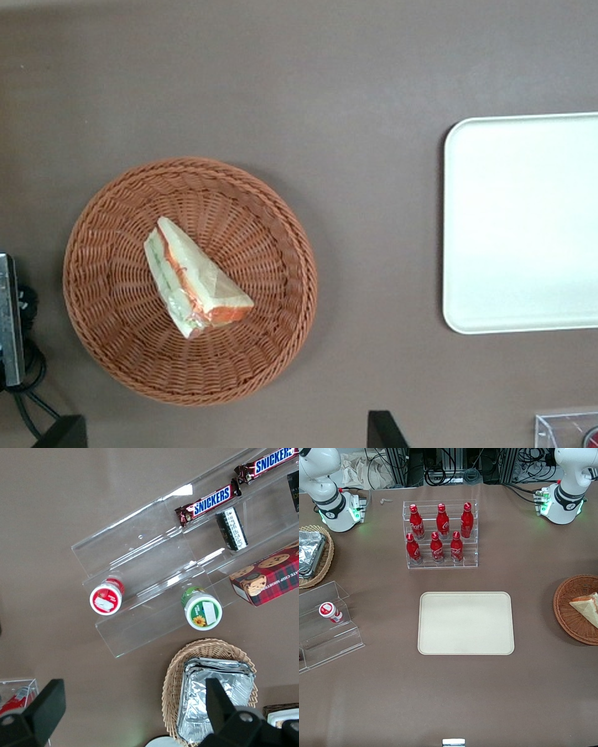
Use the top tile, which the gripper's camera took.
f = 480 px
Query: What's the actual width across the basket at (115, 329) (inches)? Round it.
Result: 11 inches
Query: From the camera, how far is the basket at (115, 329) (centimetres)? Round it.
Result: 59 centimetres
